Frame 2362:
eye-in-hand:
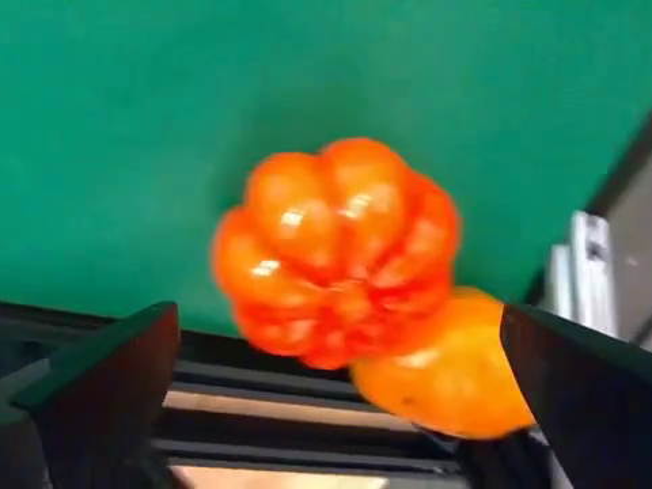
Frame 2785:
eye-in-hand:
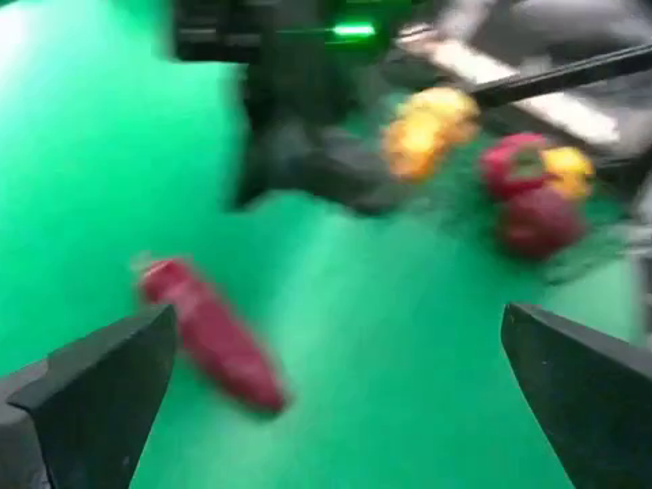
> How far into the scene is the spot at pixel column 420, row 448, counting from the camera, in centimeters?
roughly 30.7 centimetres
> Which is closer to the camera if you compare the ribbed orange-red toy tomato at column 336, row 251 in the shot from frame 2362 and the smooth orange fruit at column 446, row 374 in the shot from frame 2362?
the ribbed orange-red toy tomato
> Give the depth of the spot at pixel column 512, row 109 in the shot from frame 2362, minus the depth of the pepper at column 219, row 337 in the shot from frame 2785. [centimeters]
-9.3 centimetres
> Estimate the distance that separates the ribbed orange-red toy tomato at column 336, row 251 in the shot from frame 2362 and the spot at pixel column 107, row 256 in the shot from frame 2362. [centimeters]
roughly 10.8 centimetres
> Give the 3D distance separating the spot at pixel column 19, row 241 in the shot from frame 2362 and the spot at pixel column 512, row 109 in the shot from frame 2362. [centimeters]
roughly 21.3 centimetres
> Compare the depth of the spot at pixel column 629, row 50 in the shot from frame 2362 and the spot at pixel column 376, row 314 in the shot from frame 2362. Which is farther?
the spot at pixel column 629, row 50 in the shot from frame 2362
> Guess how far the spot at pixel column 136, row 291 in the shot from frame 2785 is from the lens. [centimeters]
roughly 30.2 centimetres
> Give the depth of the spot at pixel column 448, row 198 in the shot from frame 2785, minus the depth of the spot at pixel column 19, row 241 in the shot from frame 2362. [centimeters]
30.6 centimetres
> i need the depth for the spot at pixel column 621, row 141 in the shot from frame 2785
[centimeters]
roughly 56.3 centimetres
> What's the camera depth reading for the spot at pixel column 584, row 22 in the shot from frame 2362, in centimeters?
roughly 17.7 centimetres
